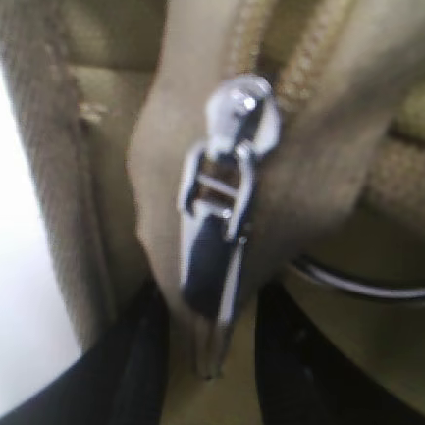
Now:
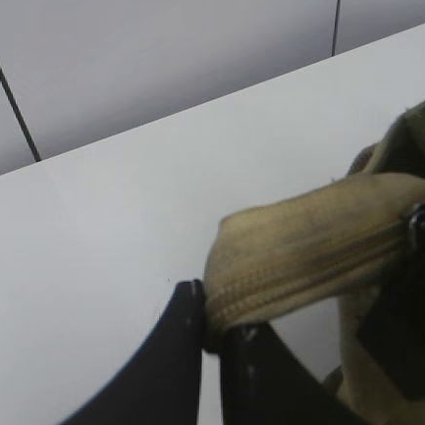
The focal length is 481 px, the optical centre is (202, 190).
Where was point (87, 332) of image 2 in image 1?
out of view
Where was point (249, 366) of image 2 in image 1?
on the gripper
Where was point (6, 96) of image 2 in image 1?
out of view
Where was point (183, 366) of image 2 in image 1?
on the gripper
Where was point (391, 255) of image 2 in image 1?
moved
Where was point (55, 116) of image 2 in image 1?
out of view
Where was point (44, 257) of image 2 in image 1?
out of view
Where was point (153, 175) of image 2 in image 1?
out of view
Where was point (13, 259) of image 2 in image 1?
out of view
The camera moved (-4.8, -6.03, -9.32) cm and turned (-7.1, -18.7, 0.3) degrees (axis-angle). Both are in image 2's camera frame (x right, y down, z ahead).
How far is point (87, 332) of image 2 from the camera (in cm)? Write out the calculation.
In image 1: out of view, so can't triangulate
Depth ≈ 32.6 cm
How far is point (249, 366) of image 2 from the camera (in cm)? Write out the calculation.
In image 1: it moves with the camera, so can't triangulate
Depth ≈ 8.1 cm
